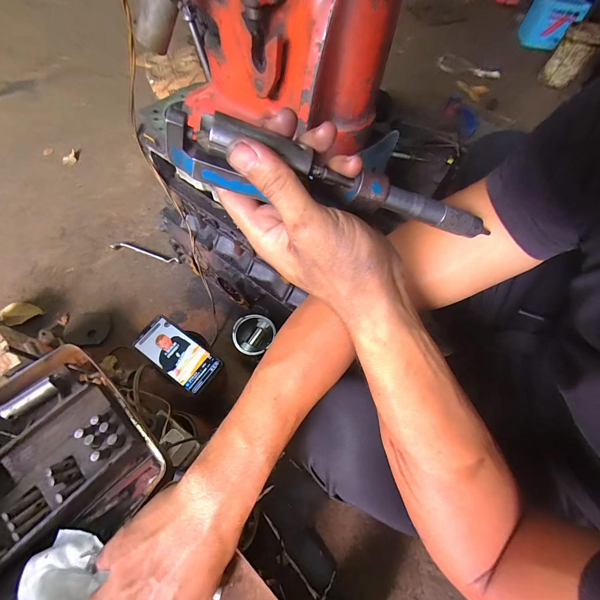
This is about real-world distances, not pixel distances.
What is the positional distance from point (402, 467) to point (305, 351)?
0.12m

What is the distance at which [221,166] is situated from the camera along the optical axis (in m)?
0.16

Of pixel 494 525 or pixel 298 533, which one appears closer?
pixel 494 525

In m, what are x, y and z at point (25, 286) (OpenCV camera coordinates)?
(-0.770, -0.037, 0.804)

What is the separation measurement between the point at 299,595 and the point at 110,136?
60.69 inches

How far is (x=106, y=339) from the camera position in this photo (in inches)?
29.41

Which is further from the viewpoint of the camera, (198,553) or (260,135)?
(198,553)

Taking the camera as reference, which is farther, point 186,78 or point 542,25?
point 542,25

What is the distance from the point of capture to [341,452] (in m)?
0.26

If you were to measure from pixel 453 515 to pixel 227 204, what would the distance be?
0.26 m

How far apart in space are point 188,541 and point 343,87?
17.33 inches

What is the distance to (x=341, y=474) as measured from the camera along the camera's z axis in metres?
0.26

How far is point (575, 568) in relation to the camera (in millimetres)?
162

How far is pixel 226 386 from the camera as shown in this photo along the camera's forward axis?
0.68 m

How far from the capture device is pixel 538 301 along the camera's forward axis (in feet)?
1.27

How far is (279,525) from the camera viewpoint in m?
0.58

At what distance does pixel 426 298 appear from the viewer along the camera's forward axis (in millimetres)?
270

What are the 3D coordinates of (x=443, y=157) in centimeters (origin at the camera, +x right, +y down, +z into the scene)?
(35.7, -35.4, 71.6)

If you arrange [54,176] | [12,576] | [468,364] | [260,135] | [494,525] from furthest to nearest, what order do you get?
[54,176] → [468,364] → [12,576] → [494,525] → [260,135]

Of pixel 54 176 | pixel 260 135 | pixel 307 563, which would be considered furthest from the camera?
pixel 54 176

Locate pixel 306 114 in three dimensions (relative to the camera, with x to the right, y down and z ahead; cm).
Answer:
(0.7, -20.2, 31.2)

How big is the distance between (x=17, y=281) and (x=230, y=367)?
0.66 metres

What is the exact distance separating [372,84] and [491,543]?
1.389 feet
